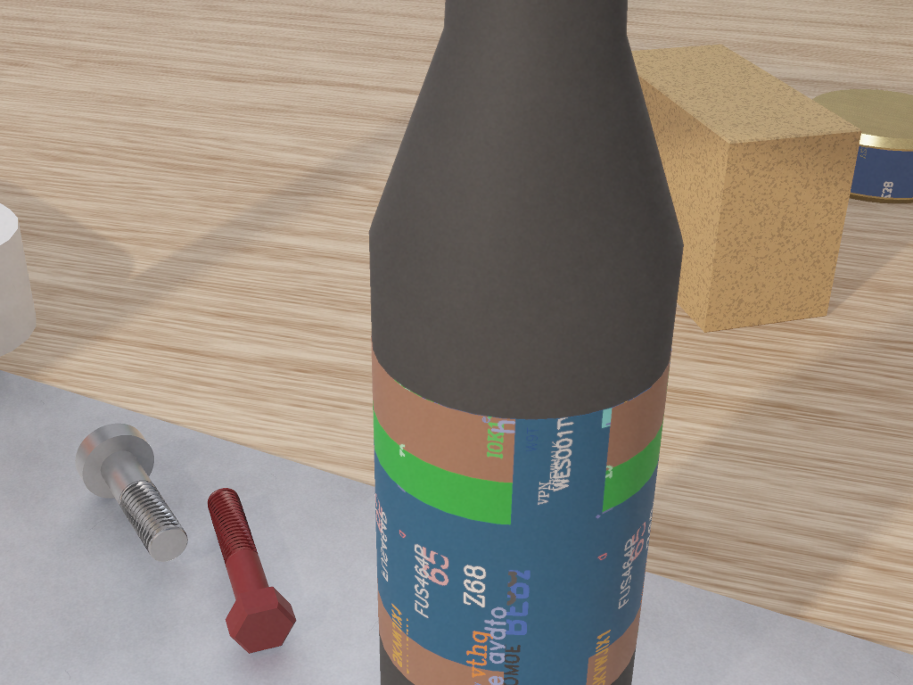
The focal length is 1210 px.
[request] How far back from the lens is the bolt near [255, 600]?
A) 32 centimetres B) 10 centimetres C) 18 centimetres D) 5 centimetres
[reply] A
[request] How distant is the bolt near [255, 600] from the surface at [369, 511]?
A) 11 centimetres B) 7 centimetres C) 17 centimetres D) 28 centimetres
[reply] B
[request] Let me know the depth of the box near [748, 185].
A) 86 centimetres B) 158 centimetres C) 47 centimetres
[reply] C
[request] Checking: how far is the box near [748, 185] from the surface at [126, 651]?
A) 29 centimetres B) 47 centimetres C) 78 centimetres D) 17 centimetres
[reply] A
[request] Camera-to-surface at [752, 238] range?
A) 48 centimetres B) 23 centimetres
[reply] A
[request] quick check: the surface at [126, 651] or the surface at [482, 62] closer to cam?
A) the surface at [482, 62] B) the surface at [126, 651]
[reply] A
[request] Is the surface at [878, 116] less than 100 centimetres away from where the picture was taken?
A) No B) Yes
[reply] B
